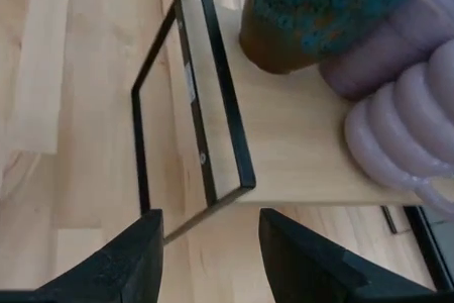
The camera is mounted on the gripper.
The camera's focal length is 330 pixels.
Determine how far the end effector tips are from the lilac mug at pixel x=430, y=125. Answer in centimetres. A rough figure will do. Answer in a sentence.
The gap from the gripper tips to the lilac mug at pixel x=430, y=125 is around 21 centimeters.
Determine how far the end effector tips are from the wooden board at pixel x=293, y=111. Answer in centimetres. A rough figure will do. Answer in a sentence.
The gap from the gripper tips to the wooden board at pixel x=293, y=111 is around 22 centimeters.
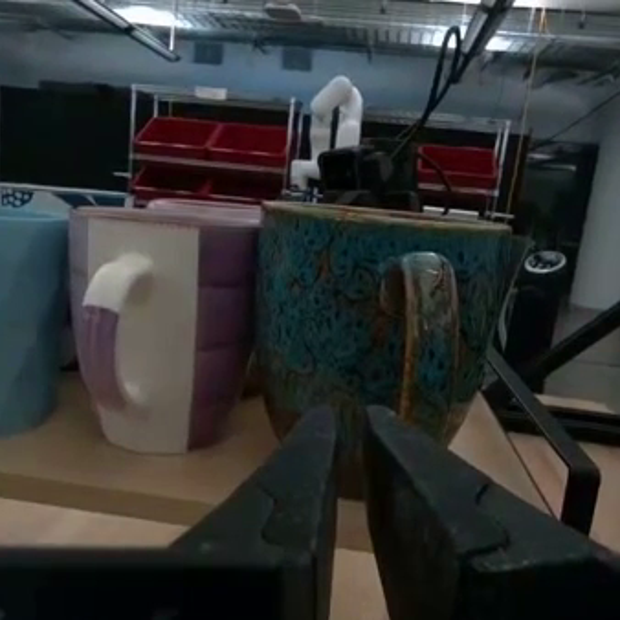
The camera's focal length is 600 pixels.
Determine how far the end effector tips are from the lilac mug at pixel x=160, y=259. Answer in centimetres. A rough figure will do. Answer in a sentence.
The gap from the gripper tips to the lilac mug at pixel x=160, y=259 is around 14 centimeters.
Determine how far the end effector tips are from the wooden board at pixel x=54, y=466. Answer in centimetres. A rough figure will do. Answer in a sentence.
The gap from the gripper tips to the wooden board at pixel x=54, y=466 is around 18 centimeters.
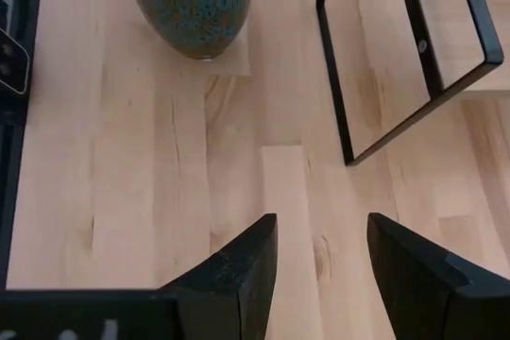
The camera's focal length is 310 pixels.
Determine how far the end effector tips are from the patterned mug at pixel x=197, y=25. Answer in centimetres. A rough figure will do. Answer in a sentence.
The gap from the gripper tips to the patterned mug at pixel x=197, y=25 is around 20 centimeters.
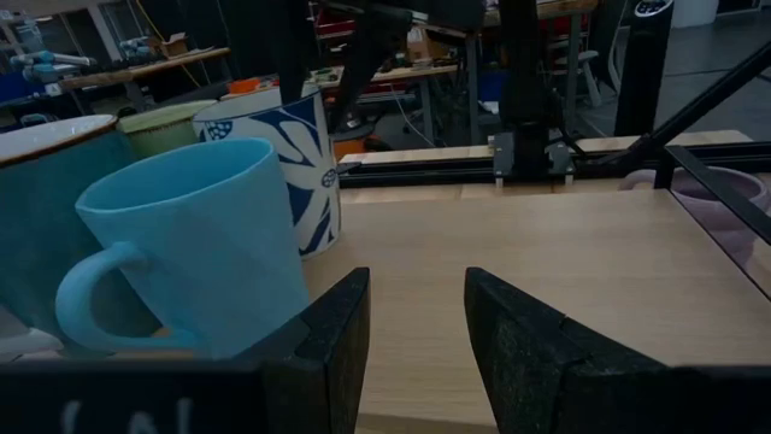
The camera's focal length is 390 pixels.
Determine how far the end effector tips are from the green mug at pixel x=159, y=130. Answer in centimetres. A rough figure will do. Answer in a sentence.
The gap from the gripper tips to the green mug at pixel x=159, y=130 is around 23 centimeters.
